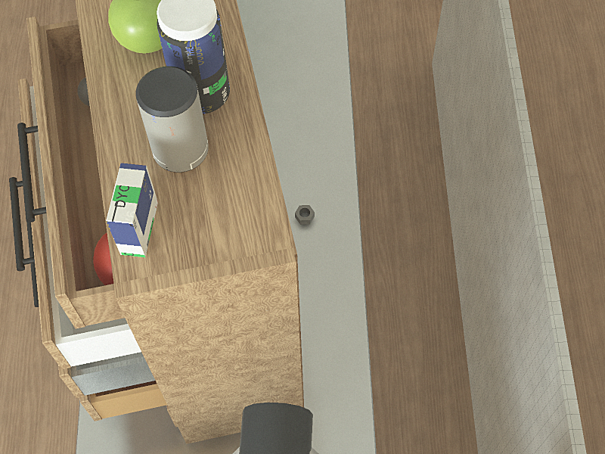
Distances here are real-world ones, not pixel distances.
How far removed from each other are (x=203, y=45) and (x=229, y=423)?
2.365 ft

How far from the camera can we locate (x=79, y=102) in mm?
1281

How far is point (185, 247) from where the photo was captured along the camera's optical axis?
3.430 ft

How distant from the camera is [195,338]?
116.9cm

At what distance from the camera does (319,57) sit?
1.935 meters

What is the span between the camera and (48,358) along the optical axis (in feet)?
7.625

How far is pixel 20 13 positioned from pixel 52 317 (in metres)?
1.897

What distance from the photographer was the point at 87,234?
1.187 metres

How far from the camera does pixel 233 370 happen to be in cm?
130.0

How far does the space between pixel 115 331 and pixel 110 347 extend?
0.159 ft

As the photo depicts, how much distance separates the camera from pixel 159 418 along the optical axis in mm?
1589

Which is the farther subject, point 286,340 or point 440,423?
point 440,423

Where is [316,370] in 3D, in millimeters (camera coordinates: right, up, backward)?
(24, -248, -1624)

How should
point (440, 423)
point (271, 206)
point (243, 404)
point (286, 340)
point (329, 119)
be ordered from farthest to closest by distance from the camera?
point (440, 423) → point (329, 119) → point (243, 404) → point (286, 340) → point (271, 206)

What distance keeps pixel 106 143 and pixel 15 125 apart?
5.412 ft

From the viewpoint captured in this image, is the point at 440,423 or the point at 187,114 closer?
the point at 187,114

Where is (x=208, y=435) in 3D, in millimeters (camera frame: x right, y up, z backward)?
(-156, -345, -1551)
